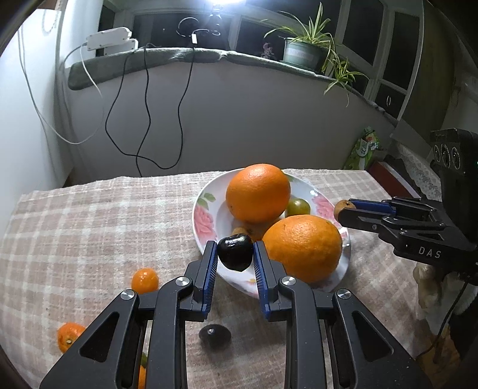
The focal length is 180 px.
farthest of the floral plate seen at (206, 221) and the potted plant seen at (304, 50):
The potted plant.
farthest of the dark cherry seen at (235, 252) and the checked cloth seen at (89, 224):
The checked cloth.
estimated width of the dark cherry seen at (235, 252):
24mm.
